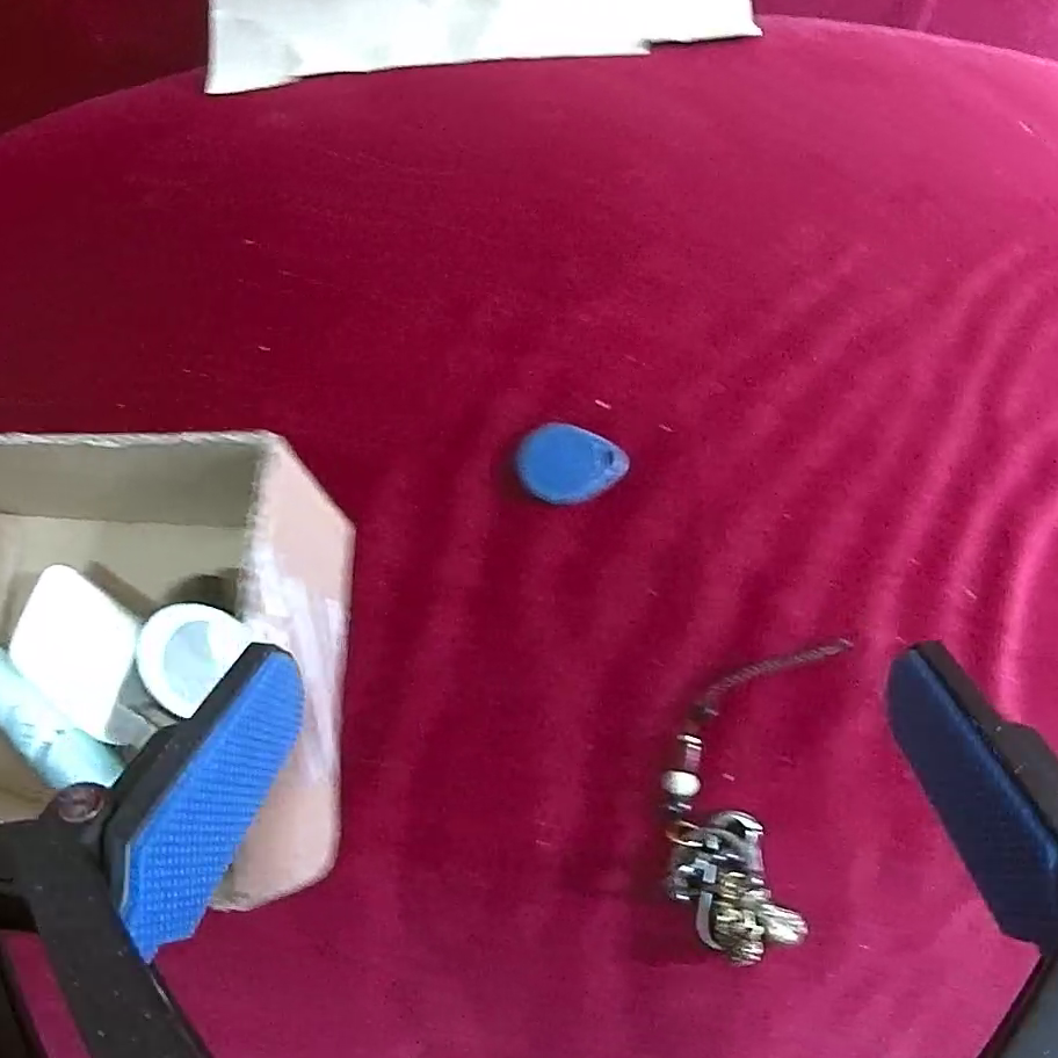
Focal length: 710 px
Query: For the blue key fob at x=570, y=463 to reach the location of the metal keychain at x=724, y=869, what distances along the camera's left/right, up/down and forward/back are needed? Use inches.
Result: Right by 1.8 inches / down by 4.6 inches / back by 2.2 inches.
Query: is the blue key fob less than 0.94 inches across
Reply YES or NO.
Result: NO.
